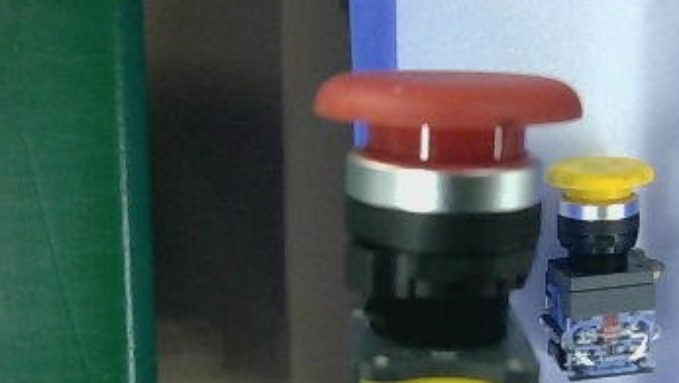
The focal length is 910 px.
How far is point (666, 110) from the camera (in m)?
0.362
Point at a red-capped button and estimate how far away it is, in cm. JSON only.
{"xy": [432, 116], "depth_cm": 12.6}
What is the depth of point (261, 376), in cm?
38.2
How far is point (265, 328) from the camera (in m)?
0.379
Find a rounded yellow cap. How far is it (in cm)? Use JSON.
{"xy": [589, 179], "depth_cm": 32.9}
